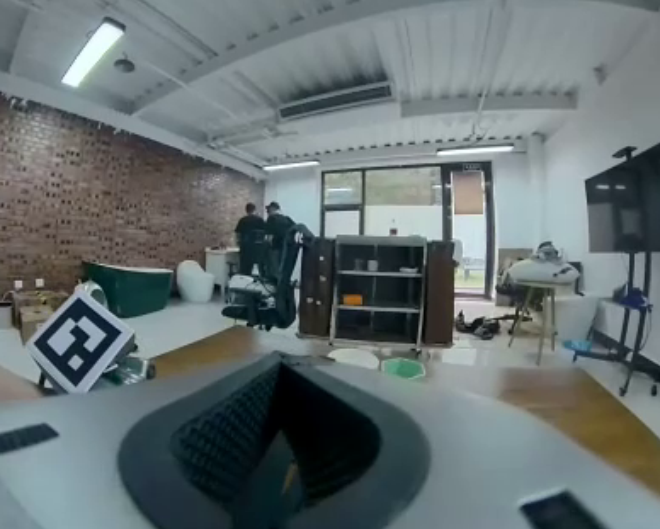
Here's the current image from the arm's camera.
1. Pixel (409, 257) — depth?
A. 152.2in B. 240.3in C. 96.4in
C
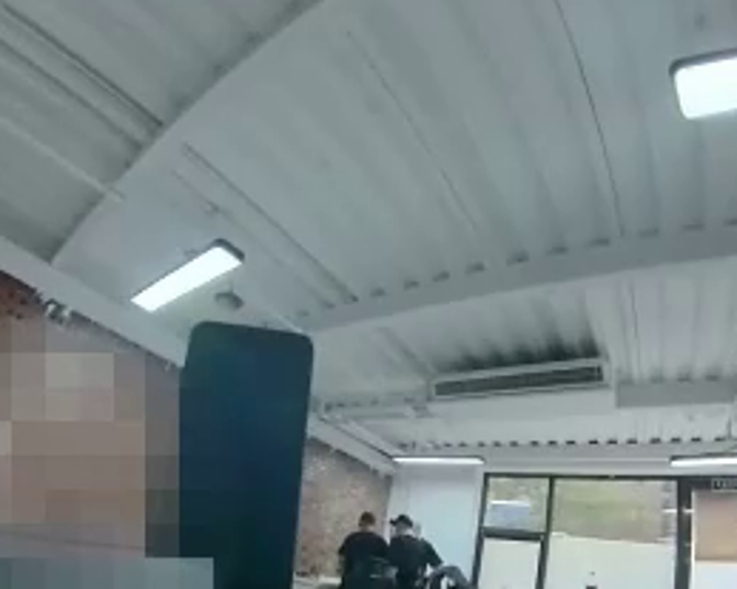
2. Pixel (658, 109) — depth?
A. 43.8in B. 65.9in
B
